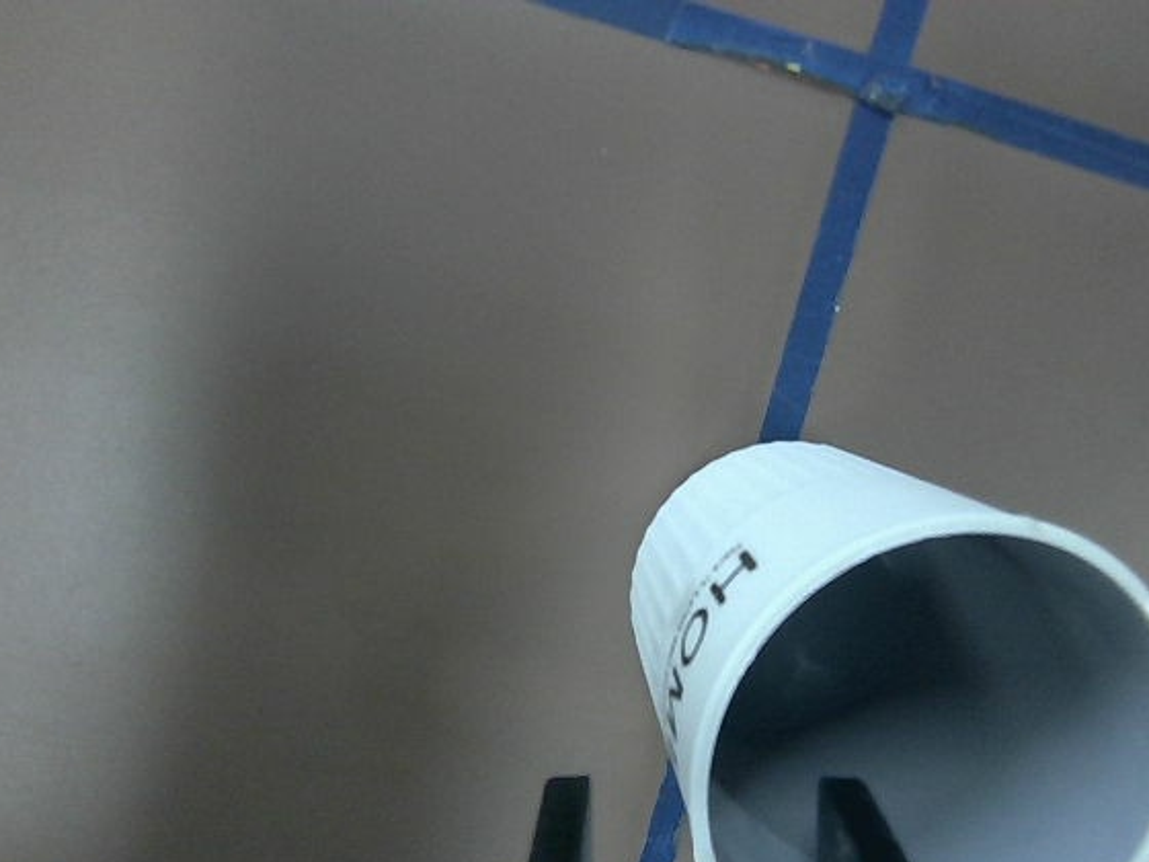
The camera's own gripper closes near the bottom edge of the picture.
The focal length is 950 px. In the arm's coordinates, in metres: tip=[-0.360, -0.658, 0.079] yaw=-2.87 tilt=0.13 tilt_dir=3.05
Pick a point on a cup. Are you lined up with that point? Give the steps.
Cup: at (862, 645)
Spot straight below the gripper: (703, 837)
Error right in the picture ≈ 0.057 m
Error up in the picture ≈ 0.005 m
Picture right, in the arm's axes = (cos(yaw), sin(yaw)) = (cos(-2.87), sin(-2.87)) = (-0.963, -0.268)
Picture up, in the arm's axes = (-sin(yaw), cos(yaw)) = (0.268, -0.963)
Move = error right × picture right + error up × picture up = 0.057 × (-0.963, -0.268) + 0.005 × (0.268, -0.963) = (-0.054, -0.020) m
Target = tip + move = (-0.360, -0.658) + (-0.054, -0.020) = (-0.414, -0.678) m
Distance to move = √((-0.054)² + (-0.020)²) = 0.058 m
Lined up (within 0.02 m)? 0.058 ≥ 0.02, so no
